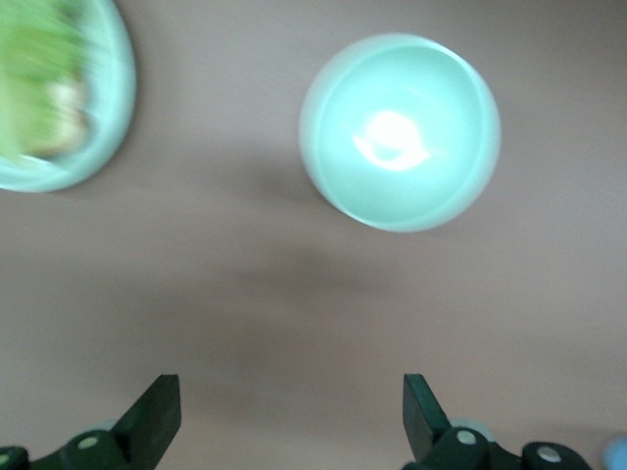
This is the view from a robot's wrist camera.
The green bowl at (x=402, y=124) sits 230 mm from the gripper's fingertips.
